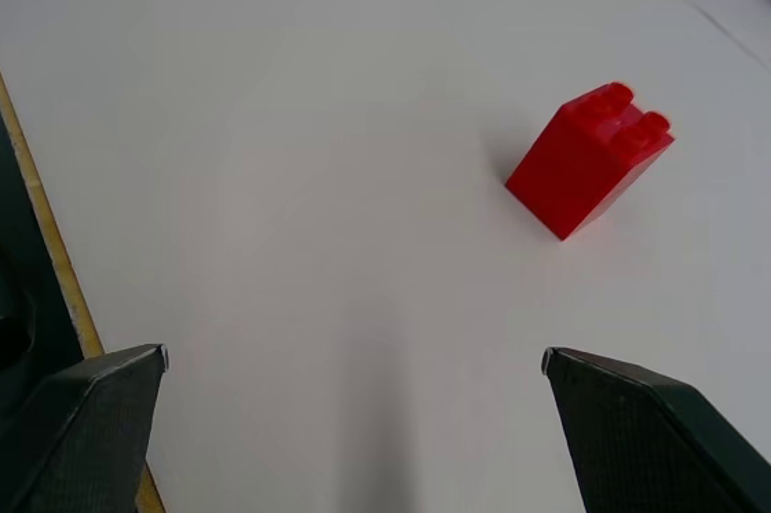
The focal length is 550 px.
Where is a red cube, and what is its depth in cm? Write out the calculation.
Pixel: (588, 158)
Opposite edges: (552, 119), (623, 190)
Span in the image = √((623 - 552)² + (190 - 119)²) = 100 px
Actual span ≈ 3.2 cm
Depth = focal length × actual span / span in the image = 550 × 3.2 / 100 = 17.6 cm
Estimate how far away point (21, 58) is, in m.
0.20
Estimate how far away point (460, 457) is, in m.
0.14
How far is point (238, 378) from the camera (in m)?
0.14
